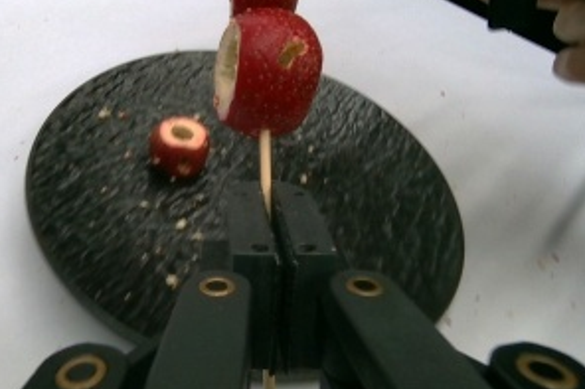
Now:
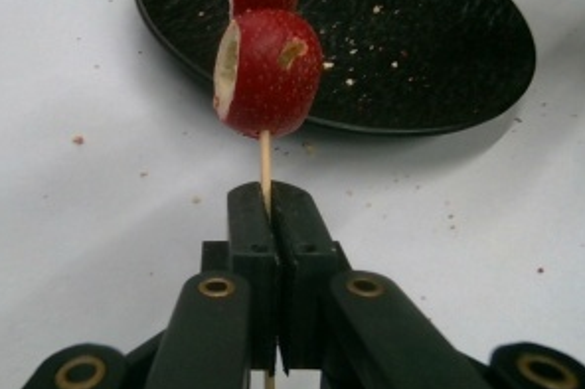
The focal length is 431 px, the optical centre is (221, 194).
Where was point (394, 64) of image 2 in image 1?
hidden
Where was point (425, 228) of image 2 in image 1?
out of view
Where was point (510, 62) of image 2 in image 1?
[437, 260]
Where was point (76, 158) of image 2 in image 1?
out of view
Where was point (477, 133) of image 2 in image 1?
hidden
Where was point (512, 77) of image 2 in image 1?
[437, 285]
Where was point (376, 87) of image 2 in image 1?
hidden
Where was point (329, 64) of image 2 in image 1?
hidden
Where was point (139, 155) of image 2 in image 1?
out of view
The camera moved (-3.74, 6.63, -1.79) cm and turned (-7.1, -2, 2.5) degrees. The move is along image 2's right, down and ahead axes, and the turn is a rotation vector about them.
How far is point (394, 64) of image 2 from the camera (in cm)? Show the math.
In image 1: hidden, so can't triangulate
Depth: about 21.4 cm
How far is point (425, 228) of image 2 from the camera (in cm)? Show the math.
In image 1: out of view, so can't triangulate
Depth: about 17.0 cm
